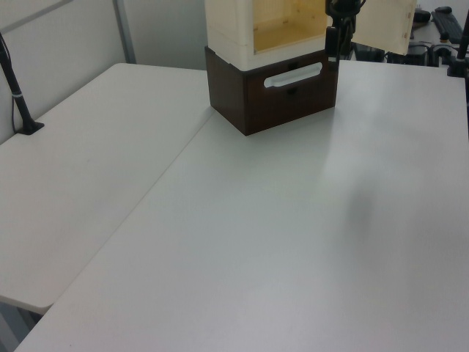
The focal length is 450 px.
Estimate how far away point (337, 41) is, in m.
0.946
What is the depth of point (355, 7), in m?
0.939
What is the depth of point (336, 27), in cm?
94.7
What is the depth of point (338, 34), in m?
0.938
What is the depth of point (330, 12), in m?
0.956
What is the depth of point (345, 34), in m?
0.973
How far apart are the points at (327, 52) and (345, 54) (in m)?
0.129
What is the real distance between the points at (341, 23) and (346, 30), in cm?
2.5
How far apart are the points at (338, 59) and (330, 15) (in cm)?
9.6
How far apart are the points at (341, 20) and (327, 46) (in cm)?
6.0
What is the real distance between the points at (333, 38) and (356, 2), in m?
0.083
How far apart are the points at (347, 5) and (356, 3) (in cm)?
2.0
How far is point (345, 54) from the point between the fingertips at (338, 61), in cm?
4.4
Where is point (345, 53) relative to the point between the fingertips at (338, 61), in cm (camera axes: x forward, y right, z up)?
2.6, 2.2, 2.8
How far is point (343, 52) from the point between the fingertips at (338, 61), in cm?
4.4
